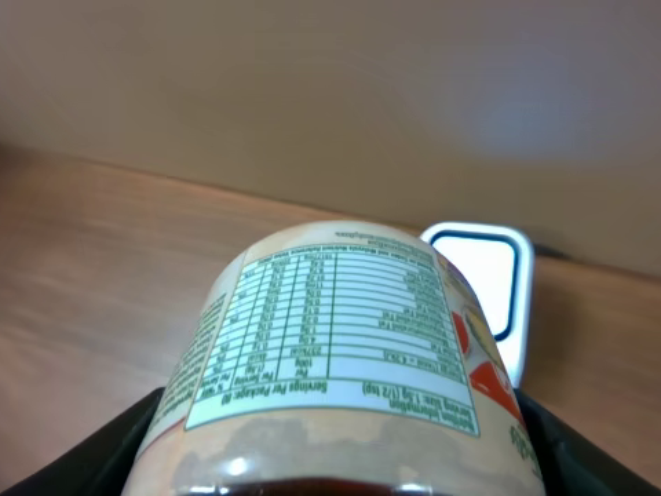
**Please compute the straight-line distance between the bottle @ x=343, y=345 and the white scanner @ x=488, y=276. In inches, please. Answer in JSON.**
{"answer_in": 11.9}

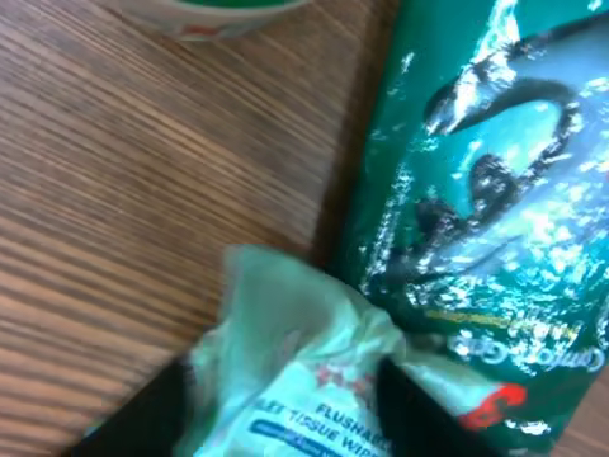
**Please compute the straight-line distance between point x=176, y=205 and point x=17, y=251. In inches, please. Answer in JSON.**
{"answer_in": 1.9}

